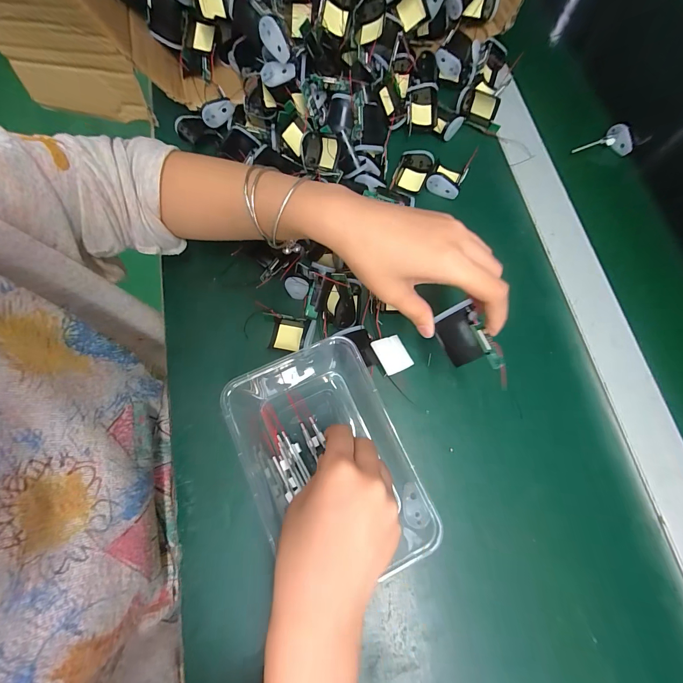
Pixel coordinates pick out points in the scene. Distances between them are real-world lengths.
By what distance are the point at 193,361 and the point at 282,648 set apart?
228mm

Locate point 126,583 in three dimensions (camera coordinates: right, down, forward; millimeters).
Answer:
(-134, 151, 204)

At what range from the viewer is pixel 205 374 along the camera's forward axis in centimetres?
30.7

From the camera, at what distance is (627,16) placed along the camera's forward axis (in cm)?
59.7

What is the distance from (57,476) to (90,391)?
5.4 cm

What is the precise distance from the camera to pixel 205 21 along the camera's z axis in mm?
360

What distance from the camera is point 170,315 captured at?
1.089 ft

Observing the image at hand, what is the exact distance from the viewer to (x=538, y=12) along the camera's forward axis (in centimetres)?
72.2

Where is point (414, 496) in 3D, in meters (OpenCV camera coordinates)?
(0.061, 0.129, 0.274)

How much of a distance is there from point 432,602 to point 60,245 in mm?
381

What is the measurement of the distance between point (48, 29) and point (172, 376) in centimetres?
36.3

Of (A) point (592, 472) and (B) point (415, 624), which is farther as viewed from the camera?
(A) point (592, 472)

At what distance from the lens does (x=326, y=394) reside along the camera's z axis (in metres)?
0.302

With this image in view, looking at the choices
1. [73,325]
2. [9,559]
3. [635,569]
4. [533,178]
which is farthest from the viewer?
[533,178]

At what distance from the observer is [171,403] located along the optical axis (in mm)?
298

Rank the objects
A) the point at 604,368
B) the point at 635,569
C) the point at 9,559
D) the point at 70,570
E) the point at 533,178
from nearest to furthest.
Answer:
the point at 9,559, the point at 70,570, the point at 635,569, the point at 604,368, the point at 533,178

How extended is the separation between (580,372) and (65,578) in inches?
15.93

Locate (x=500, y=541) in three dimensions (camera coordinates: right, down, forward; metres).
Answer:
(0.130, 0.164, 0.268)

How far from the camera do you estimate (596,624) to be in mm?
254

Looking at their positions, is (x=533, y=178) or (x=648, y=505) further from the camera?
(x=533, y=178)

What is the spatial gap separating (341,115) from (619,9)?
688 mm

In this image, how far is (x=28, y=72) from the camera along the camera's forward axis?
395 millimetres

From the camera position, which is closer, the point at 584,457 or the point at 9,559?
the point at 9,559
